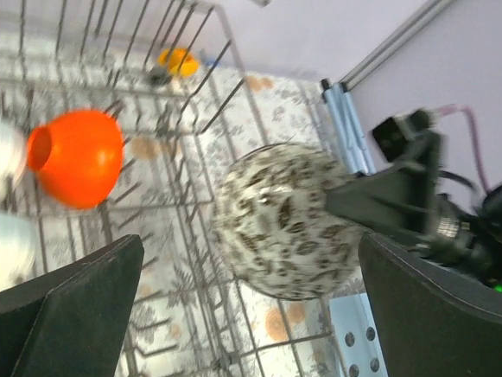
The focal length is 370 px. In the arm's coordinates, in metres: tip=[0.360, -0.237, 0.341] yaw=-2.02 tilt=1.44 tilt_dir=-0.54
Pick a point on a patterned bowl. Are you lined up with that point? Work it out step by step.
Patterned bowl: pixel (288, 245)
Going straight down, the gripper lands at: (81, 346)
Offset right in the image ≈ 0.102 m
Offset up in the image ≈ 0.058 m
Image right, in the arm's axes = (cos(yaw), sin(yaw)) = (cos(-2.02), sin(-2.02)) = (-0.434, -0.901)
Image up, in the arm's axes = (-sin(yaw), cos(yaw)) = (0.901, -0.434)
Move = offset right × image right + offset up × image up = 0.102 × (-0.434, -0.901) + 0.058 × (0.901, -0.434) = (0.008, -0.117) m
Goal = tip + move = (0.360, -0.237) + (0.008, -0.117) = (0.368, -0.354) m
Distance to move = √(0.008² + (-0.117)²) = 0.117 m
Lined up (within 0.02 m)? 0.117 ≥ 0.02, so no
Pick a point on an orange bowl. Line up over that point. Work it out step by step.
Orange bowl: pixel (77, 143)
Going straight down, the gripper lands at: (81, 346)
Offset right in the image ≈ -0.064 m
Offset up in the image ≈ 0.169 m
Image right, in the arm's axes = (cos(yaw), sin(yaw)) = (cos(-2.02), sin(-2.02)) = (-0.434, -0.901)
Image up, in the arm's axes = (-sin(yaw), cos(yaw)) = (0.901, -0.434)
Move = offset right × image right + offset up × image up = -0.064 × (-0.434, -0.901) + 0.169 × (0.901, -0.434) = (0.180, -0.016) m
Goal = tip + move = (0.360, -0.237) + (0.180, -0.016) = (0.540, -0.253) m
Distance to move = √(0.180² + (-0.016)²) = 0.181 m
Lined up already (within 0.02 m)? 0.181 ≥ 0.02, so no
